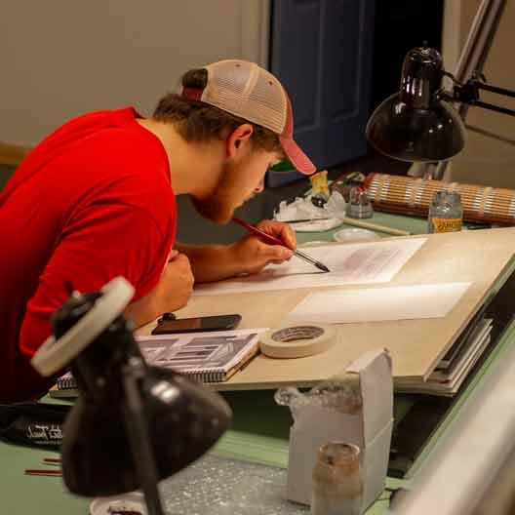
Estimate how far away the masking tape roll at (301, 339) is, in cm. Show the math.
Edge pixels: (258, 343), (334, 339)
Physical size across the line of sight ≈ 12.2 cm
Size in the image = sqrt((334 - 258)^2 + (343 - 339)^2) = 76 px
Focal length ≈ 1710 px
Depth = focal length * physical size / size in the image = 1710 * 12.2 / 76 = 274.5 cm
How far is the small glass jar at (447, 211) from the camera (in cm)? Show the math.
Edge pixels: (444, 188), (444, 232)
Physical size across the line of sight ≈ 9.1 cm
Size in the image = 232 - 188 = 44 px
Depth = focal length * physical size / size in the image = 1710 * 9.1 / 44 = 353.7 cm
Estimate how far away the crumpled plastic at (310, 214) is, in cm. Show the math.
Edge pixels: (273, 217), (346, 207)
Physical size across the line of sight ≈ 16.1 cm
Size in the image = sqrt((346 - 273)^2 + (217 - 207)^2) = 74 px
Depth = focal length * physical size / size in the image = 1710 * 16.1 / 74 = 372.0 cm
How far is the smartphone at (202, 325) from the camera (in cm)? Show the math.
Edge pixels: (157, 324), (239, 324)
Physical size across the line of sight ≈ 14.0 cm
Size in the image = 239 - 157 = 82 px
Depth = focal length * physical size / size in the image = 1710 * 14.0 / 82 = 292.0 cm
